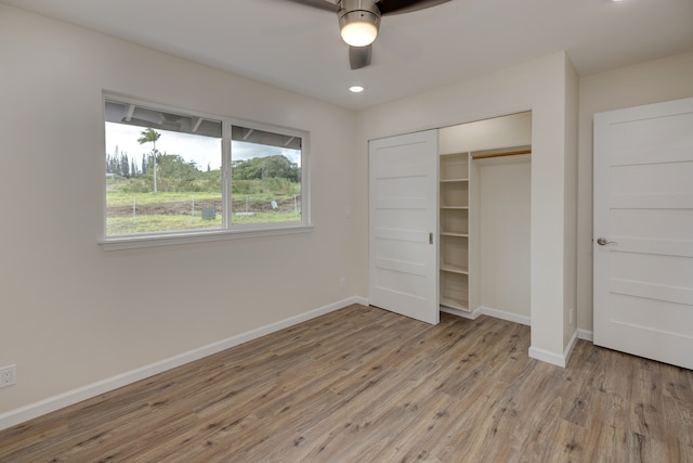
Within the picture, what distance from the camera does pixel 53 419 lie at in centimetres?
210

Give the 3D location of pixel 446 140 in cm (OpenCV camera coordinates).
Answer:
(124, -112, 402)

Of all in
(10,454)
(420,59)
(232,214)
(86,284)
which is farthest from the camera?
(232,214)

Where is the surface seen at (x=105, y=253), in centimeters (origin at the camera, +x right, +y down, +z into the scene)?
(-177, 16, 238)

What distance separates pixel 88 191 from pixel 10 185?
38cm

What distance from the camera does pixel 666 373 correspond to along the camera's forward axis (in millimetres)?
2578

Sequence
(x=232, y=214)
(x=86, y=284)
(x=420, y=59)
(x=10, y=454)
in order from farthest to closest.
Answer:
(x=232, y=214) > (x=420, y=59) > (x=86, y=284) > (x=10, y=454)

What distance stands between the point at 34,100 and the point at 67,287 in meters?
1.23

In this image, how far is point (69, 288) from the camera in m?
2.24

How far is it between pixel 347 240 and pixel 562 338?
252 cm

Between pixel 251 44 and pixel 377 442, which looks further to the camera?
pixel 251 44

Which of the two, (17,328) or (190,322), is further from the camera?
(190,322)

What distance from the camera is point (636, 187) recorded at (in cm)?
278

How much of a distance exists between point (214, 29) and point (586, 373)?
3826 millimetres

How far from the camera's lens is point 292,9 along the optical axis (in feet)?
6.55

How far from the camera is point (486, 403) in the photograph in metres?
2.24

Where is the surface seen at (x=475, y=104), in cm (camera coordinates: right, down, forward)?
(125, -122, 313)

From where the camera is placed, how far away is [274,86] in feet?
11.0

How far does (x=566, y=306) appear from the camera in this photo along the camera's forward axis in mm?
2834

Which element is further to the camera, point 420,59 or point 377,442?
point 420,59

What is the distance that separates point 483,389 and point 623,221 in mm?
1946

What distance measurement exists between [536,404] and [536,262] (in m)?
1.16

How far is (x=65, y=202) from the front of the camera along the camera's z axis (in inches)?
86.8
